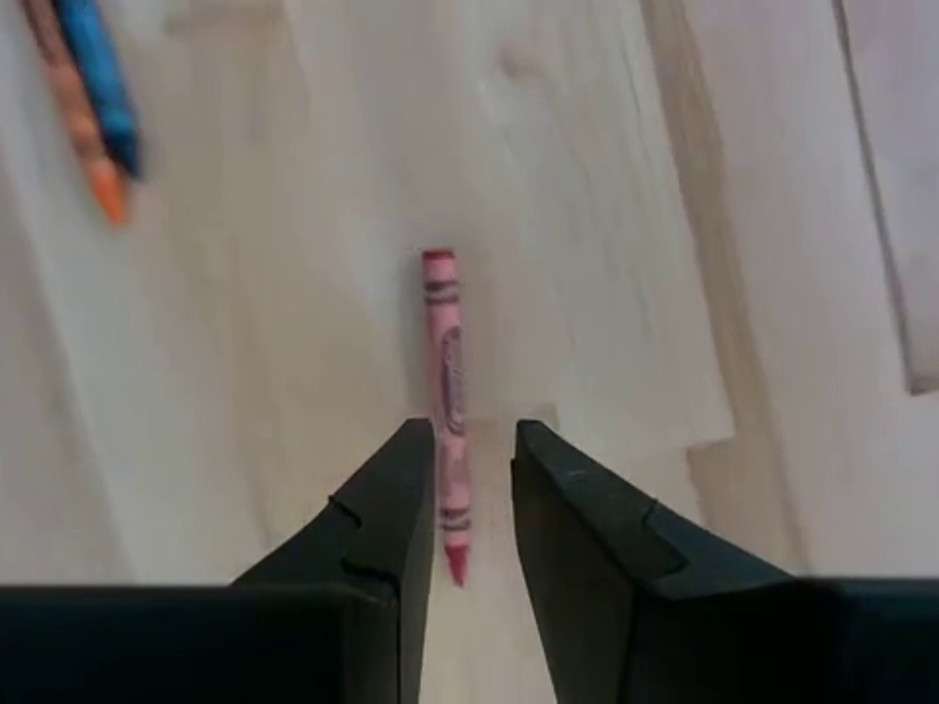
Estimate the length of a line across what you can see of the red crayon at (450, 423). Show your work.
Actual span ~ 9.2 cm
Edges: (439, 250), (461, 585)
Span in the image = sqrt((461 - 439)**2 + (585 - 250)**2) = 336 px
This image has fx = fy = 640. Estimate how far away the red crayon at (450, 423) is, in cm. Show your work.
Depth = focal length * actual span / span in the image = 640 * 9.2 / 336 = 17.5 cm
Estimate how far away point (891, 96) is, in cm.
15.4
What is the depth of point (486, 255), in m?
0.168
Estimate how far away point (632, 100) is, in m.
0.160
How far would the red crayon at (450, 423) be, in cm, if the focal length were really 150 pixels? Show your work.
Depth = focal length * actual span / span in the image = 150 * 9.2 / 336 = 4.1 cm
